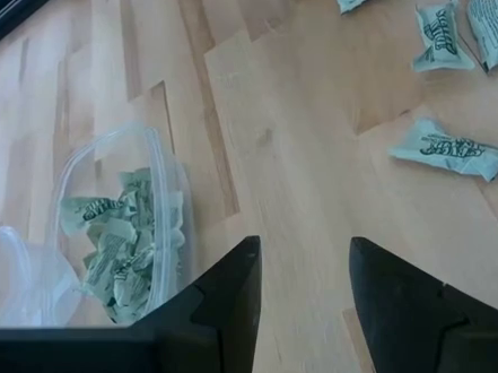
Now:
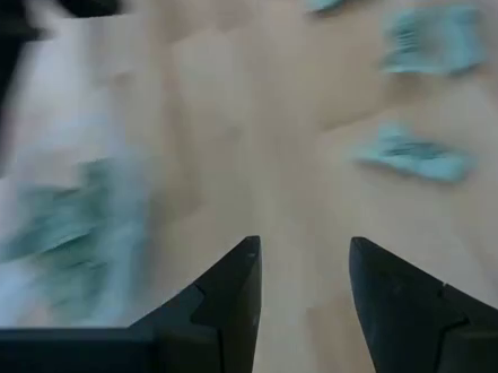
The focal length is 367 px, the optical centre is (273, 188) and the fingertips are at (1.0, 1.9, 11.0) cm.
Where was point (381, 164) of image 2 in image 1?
[416, 163]
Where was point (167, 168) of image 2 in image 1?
[205, 175]
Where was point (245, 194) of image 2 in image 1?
[281, 196]
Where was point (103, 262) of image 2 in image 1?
[144, 266]
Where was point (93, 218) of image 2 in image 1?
[135, 224]
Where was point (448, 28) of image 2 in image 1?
[483, 22]
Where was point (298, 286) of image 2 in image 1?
[335, 287]
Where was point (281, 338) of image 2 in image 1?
[319, 340]
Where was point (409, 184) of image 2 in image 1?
[446, 182]
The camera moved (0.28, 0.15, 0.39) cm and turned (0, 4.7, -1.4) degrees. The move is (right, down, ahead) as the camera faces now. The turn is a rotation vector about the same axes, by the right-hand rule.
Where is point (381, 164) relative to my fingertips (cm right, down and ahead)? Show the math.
Match in image 1: (416, 163)
Lens distortion: small
Without the rotation = (416, 163) rotated by (0, -4.7, 1.4) degrees = (383, 167)
Shift in y = 167 - 164 = 3 px, too small to triangulate
Depth by eye ≈ 20.2 cm
Right of the camera = (x - centre x) · depth / focal length = (381 - 273) · 20.2 / 367 = 5.9 cm
Down from the camera = (y - centre y) · depth / focal length = (164 - 188) · 20.2 / 367 = -1.3 cm
From the fingertips = (right, down, depth) - fingertips = (5.9, -1.3, 20.2) - (1.0, 1.9, 11.0) = (4.9, -3.2, 9.2) cm
Would closing now pinch that exact spot? no
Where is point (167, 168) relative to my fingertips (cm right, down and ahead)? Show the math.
Match in image 1: (205, 175)
Lens distortion: small
Without the rotation = (205, 175) rotated by (0, -4.7, 1.4) degrees = (174, 173)
Shift in x = 174 - 167 = 7 px, too small to triangulate
Depth by eye ≈ 25.9 cm
Right of the camera = (x - centre x) · depth / focal length = (167 - 273) · 25.9 / 367 = -7.5 cm
Down from the camera = (y - centre y) · depth / focal length = (168 - 188) · 25.9 / 367 = -1.4 cm
From the fingertips = (right, down, depth) - fingertips = (-7.5, -1.4, 25.9) - (1.0, 1.9, 11.0) = (-8.5, -3.3, 14.9) cm
Would closing now pinch that exact spot? no
